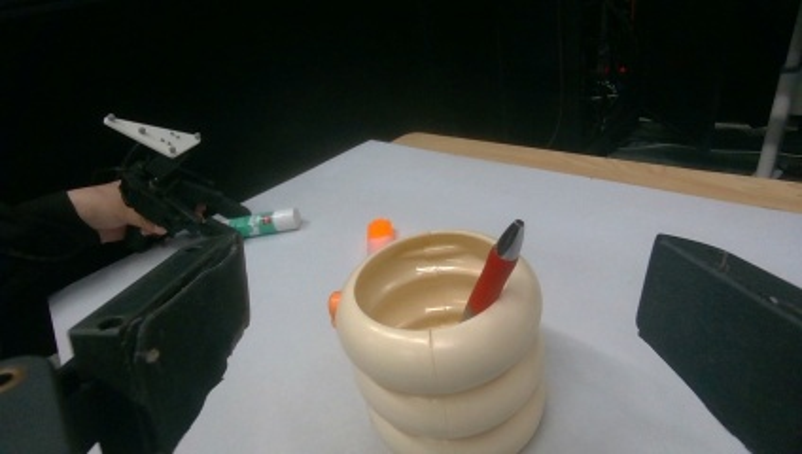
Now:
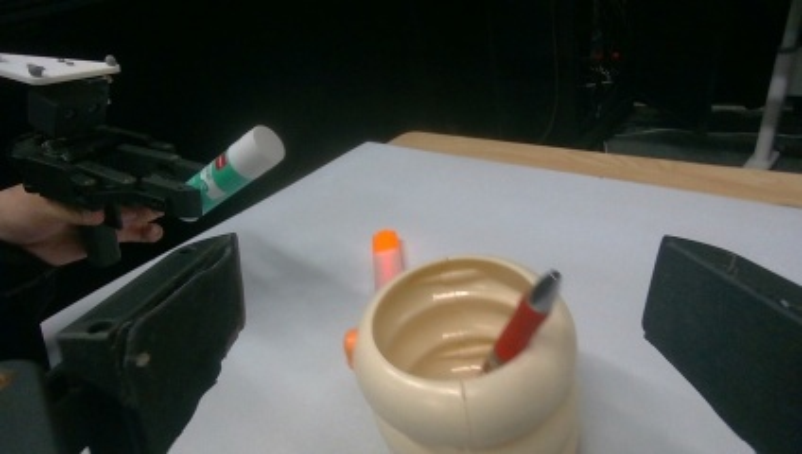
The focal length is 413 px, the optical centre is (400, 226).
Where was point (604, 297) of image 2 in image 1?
[584, 285]
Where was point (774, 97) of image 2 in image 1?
[777, 115]
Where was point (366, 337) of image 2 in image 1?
[348, 296]
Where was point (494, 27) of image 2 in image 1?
[502, 37]
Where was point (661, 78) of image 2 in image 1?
[666, 93]
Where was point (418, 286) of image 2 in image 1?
[403, 259]
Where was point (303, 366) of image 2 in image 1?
[294, 339]
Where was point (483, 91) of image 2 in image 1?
[489, 99]
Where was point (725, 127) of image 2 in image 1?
[728, 145]
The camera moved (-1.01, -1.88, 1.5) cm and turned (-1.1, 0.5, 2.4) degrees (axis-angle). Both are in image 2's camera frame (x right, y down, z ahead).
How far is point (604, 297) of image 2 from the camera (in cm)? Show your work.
Same point in image 1: (584, 285)
Lens distortion: small
Without the rotation = (584, 285) rotated by (1.1, -0.5, -2.4) degrees = (581, 269)
Shift in y = 269 - 297 = -28 px
Pixels from centre = 269 - 226 = 43 px
Depth = (focal length * move down - pixels from centre * move ahead) / shift = (413 * (-1.88) - 43 * 1.5) / (-28) = (-776.44 - 64.5) / (-28) = -840.94 / (-28) = 30.0 cm
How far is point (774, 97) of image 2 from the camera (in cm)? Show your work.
Same point in image 1: (777, 115)
Lens distortion: small
Without the rotation = (777, 115) rotated by (1.1, -0.5, -2.4) degrees = (767, 92)
Shift in x = 767 - 774 = -7 px, too small to triangulate
Depth by eye ~ 129.5 cm
